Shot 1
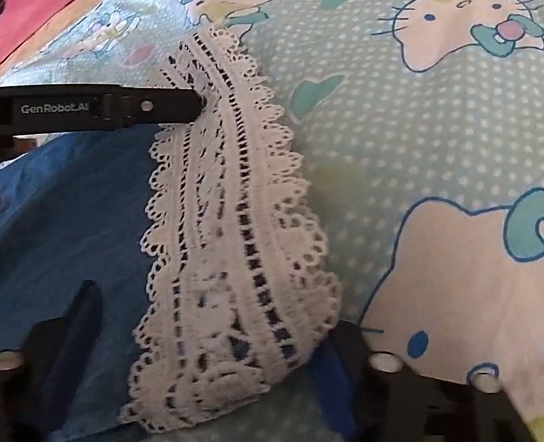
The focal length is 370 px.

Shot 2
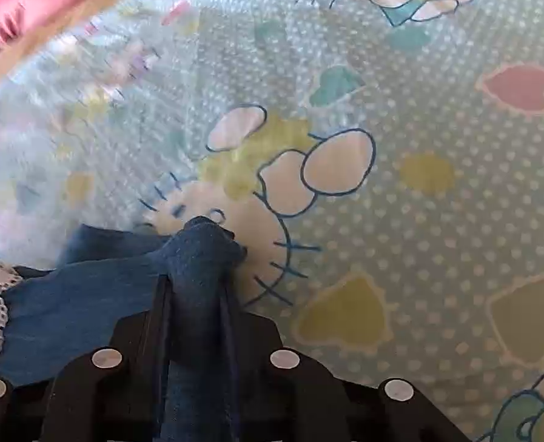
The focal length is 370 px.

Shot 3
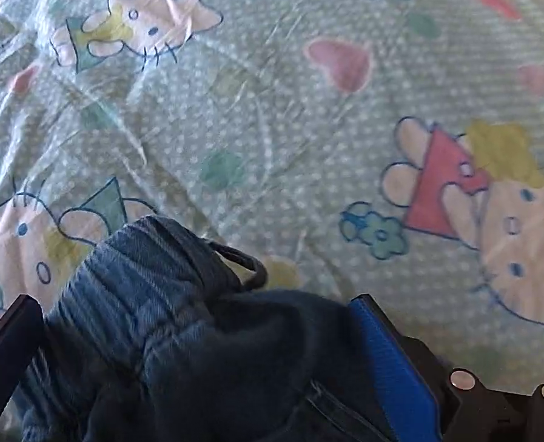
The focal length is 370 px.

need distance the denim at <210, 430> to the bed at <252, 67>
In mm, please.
163 mm
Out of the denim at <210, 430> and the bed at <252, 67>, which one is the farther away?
the bed
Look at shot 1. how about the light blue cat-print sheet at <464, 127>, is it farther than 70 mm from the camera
yes
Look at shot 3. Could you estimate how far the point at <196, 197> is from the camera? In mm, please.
162 mm
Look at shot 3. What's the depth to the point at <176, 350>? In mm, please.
87 mm
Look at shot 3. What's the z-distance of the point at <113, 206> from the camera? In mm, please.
160 mm
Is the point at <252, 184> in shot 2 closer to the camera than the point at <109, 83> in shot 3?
yes
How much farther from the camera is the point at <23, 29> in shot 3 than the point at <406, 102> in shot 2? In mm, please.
73 mm
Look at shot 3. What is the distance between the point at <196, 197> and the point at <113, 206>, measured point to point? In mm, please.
39 mm
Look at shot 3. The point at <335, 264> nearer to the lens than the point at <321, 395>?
no
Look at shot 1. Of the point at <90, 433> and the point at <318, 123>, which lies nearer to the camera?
the point at <90, 433>
